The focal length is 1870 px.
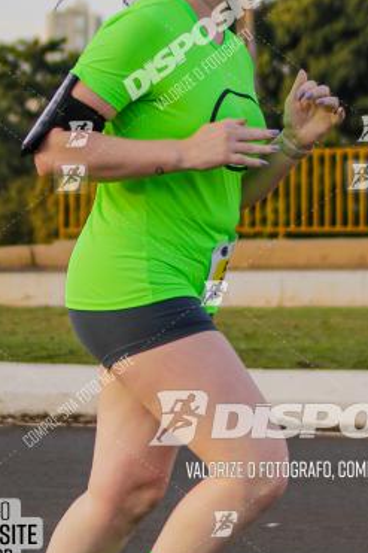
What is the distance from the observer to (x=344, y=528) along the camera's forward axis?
7325mm

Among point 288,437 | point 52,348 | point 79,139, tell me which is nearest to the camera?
point 79,139

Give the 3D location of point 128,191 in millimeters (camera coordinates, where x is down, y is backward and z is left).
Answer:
(-193, -4256, 126)

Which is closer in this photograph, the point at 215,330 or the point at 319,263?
the point at 215,330

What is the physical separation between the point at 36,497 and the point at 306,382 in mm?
3048

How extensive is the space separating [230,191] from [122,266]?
1.12ft

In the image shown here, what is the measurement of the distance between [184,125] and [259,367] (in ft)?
24.8

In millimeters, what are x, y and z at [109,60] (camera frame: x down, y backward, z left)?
(-481, -4150, 166)

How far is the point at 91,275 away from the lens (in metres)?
4.27

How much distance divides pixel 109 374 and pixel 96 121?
589 mm

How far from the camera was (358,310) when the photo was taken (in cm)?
1620

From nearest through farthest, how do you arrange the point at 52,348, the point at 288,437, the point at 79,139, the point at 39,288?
the point at 79,139 < the point at 288,437 < the point at 52,348 < the point at 39,288

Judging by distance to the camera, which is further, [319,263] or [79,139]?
[319,263]

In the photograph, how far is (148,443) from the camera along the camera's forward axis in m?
4.30

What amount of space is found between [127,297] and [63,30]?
34.9m

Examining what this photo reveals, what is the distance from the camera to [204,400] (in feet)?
13.4

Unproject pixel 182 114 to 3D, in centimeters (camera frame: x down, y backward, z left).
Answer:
(-37, -425, 0)

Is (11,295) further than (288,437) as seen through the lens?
Yes

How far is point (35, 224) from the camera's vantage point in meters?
23.9

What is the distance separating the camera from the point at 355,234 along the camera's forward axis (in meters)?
20.3

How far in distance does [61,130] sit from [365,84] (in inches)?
1464

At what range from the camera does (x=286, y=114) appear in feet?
14.7

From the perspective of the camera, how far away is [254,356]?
1237 centimetres
